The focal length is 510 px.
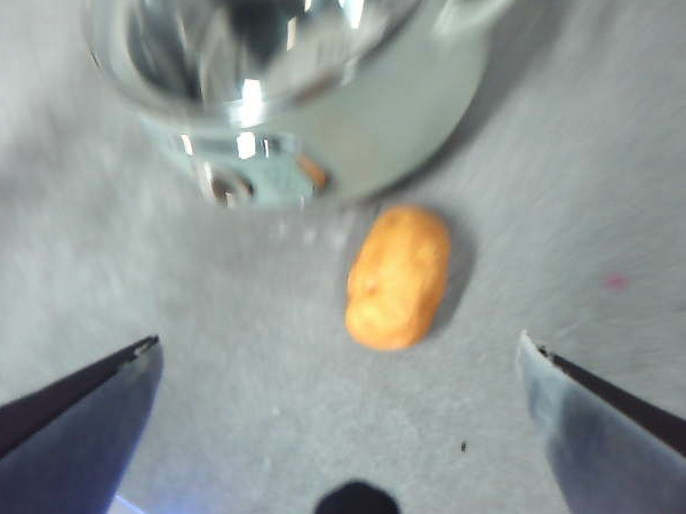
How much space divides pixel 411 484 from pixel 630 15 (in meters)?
0.348

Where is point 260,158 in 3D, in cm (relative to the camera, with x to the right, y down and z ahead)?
(-4.6, -5.5, 28.6)

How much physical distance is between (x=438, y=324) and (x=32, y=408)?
0.882ft

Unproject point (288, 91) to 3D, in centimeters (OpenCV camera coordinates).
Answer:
(-2.7, -8.3, 26.0)

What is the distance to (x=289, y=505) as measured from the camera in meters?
0.326

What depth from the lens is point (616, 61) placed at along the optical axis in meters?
0.348

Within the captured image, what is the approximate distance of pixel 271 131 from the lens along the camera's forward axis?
270 millimetres

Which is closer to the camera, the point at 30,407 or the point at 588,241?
the point at 30,407

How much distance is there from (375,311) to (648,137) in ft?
0.679

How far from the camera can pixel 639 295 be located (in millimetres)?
298

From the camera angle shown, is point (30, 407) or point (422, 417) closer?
point (30, 407)

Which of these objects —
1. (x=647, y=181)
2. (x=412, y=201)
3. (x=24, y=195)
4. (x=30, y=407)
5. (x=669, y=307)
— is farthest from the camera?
(x=24, y=195)

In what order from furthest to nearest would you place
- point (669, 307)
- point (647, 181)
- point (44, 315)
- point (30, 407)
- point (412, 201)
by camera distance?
point (44, 315) > point (412, 201) > point (647, 181) > point (669, 307) > point (30, 407)

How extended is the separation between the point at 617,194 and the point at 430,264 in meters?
0.129

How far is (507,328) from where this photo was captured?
0.317m

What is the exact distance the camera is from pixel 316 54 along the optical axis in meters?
0.413

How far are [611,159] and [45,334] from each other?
0.449 meters

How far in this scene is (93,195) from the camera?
18.40 inches

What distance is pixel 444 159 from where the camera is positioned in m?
0.368

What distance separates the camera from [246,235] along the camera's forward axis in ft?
1.322

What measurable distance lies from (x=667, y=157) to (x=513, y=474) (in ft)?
0.702

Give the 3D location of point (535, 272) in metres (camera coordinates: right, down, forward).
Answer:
(0.121, 0.010, 0.322)

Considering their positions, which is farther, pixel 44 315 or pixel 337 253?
pixel 44 315
